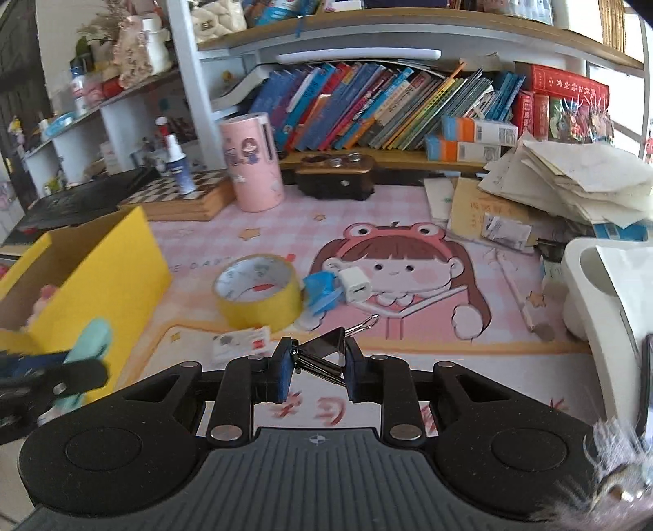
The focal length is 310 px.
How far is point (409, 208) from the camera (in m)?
0.45
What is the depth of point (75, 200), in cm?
72.3
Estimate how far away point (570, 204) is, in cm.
27.5
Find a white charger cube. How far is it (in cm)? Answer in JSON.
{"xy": [354, 281], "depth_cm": 30.4}
